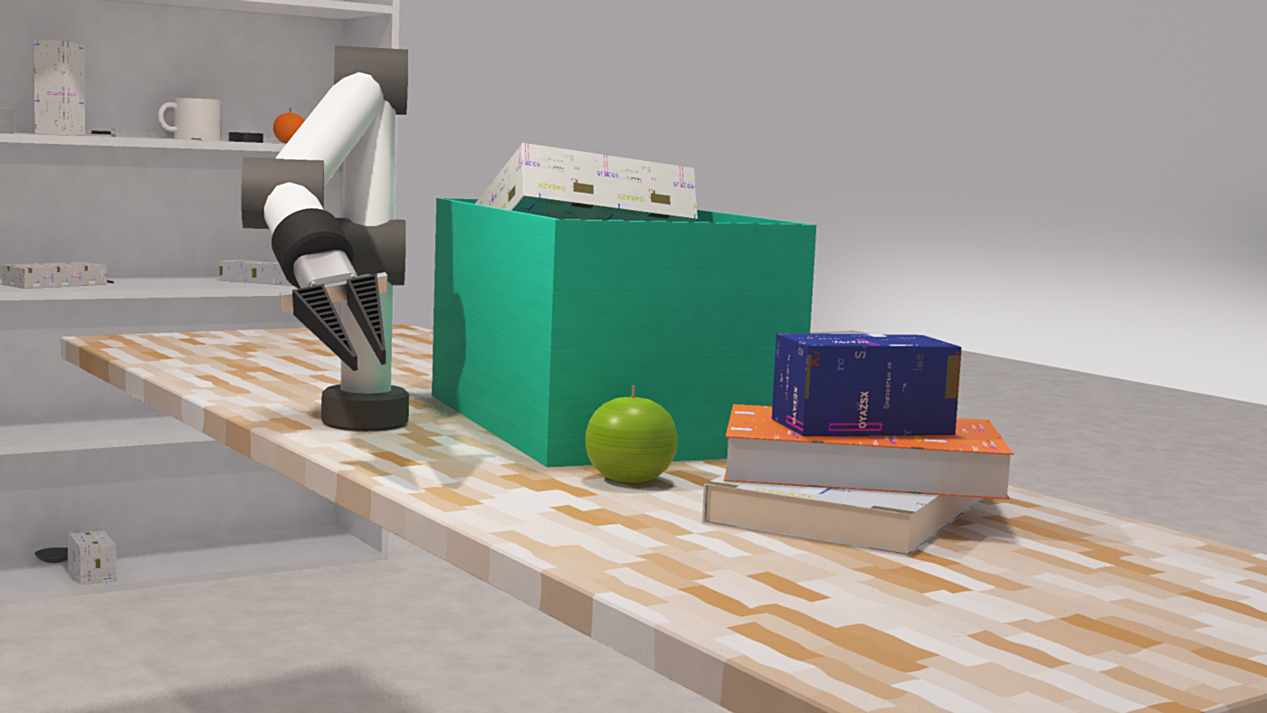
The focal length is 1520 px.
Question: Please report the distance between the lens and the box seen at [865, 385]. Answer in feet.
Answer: 3.9 feet

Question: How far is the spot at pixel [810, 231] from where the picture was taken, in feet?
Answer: 4.7 feet

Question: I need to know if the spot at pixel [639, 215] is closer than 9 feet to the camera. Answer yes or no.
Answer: yes

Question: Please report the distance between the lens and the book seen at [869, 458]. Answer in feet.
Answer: 3.8 feet

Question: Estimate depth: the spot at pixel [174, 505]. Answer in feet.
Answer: 10.7 feet

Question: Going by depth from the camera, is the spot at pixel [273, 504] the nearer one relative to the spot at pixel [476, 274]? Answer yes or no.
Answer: no

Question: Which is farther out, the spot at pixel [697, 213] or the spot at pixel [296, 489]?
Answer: the spot at pixel [296, 489]

